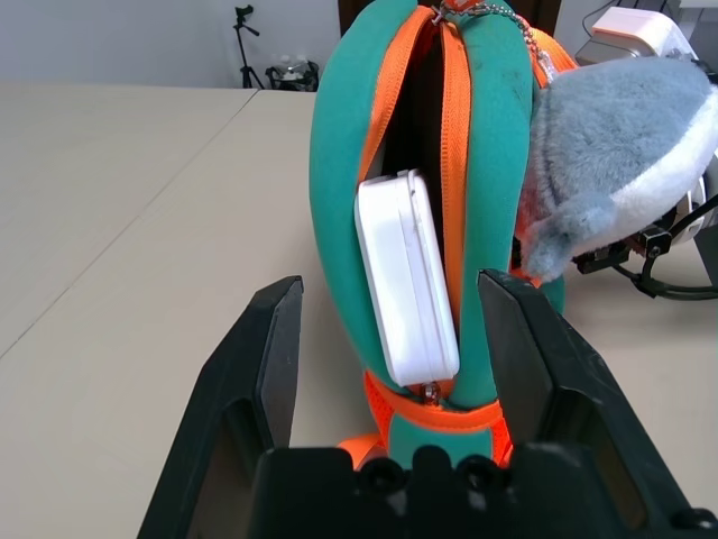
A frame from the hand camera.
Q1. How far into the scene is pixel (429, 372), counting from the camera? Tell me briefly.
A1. Pixel (429, 372) sits 18.3 cm from the camera.

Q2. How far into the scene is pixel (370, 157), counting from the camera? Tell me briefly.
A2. Seen from the camera, pixel (370, 157) lies at a depth of 17.9 cm.

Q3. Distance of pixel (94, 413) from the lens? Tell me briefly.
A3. Pixel (94, 413) sits 31.6 cm from the camera.

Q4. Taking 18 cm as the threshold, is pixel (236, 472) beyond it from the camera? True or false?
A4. false

